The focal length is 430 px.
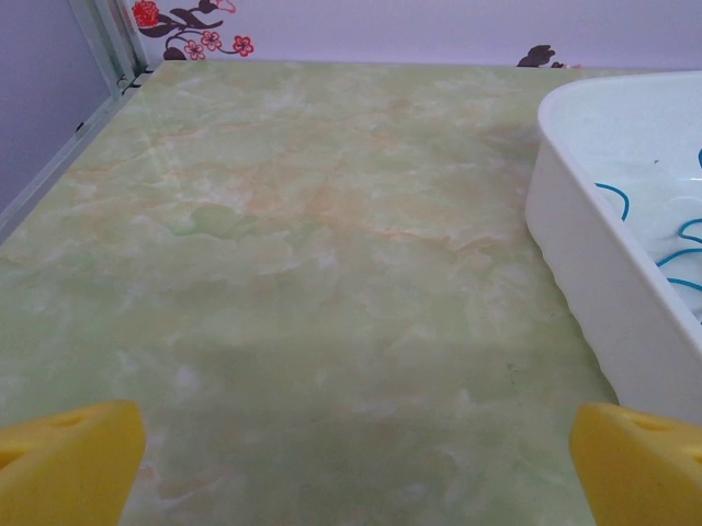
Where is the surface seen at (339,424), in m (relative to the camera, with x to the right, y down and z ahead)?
(-0.005, 0.063, 0.167)

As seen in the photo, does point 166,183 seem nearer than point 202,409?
No

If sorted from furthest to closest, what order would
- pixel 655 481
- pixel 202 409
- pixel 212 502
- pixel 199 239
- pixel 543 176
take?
pixel 199 239
pixel 543 176
pixel 202 409
pixel 212 502
pixel 655 481

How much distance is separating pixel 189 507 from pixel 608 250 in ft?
0.57

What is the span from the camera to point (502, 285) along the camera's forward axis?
0.21 metres

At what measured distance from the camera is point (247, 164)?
0.28m

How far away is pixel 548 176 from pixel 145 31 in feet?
1.36

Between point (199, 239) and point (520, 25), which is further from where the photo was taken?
point (520, 25)

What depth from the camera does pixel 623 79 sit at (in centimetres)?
21.6

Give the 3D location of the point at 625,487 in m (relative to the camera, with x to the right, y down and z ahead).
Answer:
(0.051, 0.041, 0.078)

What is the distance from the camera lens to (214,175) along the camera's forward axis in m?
0.28

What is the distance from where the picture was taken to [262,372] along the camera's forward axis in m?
0.18

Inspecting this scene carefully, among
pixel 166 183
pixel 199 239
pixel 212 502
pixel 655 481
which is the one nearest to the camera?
pixel 655 481

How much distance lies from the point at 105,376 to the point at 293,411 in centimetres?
8.3

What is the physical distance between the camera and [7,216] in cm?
29.2

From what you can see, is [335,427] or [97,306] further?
[97,306]

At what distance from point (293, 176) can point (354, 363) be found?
0.14 meters

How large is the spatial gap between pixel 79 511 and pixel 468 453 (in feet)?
0.42

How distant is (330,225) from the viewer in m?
0.24

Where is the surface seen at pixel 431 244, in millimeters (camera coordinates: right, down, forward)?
(43, -9, 231)

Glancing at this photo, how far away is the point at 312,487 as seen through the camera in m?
0.15

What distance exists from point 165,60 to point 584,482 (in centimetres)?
49.2

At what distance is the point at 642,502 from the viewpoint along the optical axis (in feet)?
0.24
